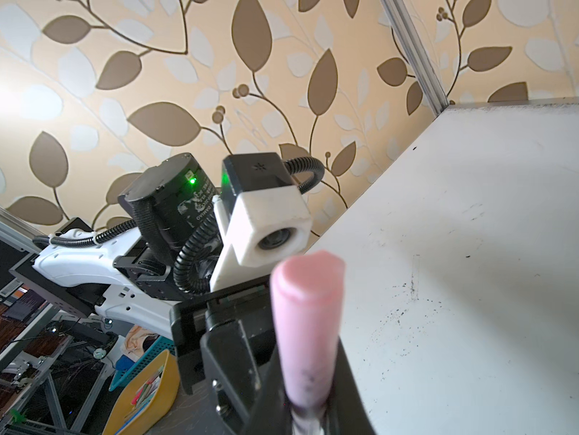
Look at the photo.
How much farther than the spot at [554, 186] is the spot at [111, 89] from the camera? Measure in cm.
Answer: about 22.6 cm
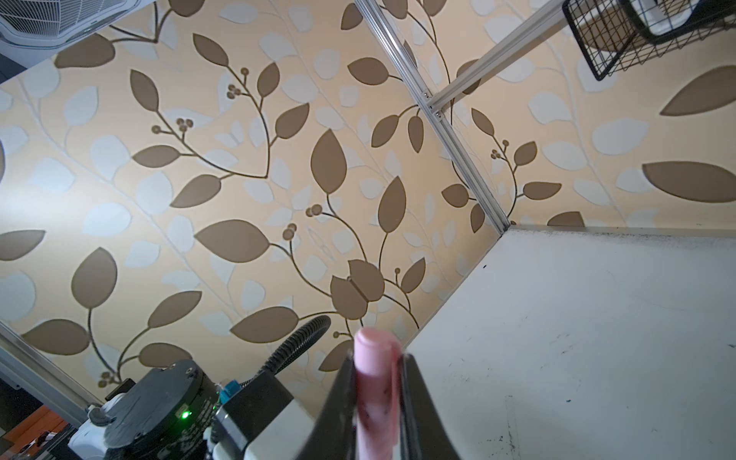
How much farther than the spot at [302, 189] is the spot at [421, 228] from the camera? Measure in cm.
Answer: about 11.4 cm
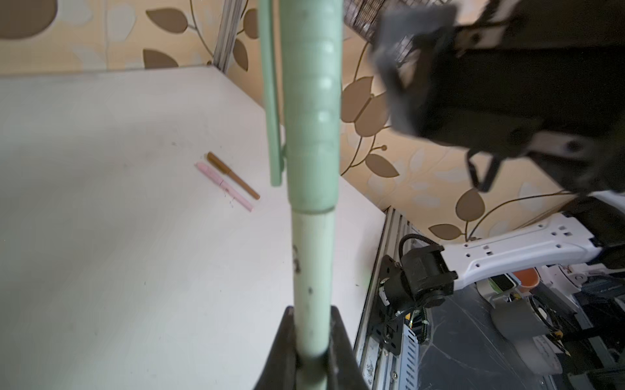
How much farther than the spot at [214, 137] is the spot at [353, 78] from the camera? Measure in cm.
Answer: about 10.5 cm
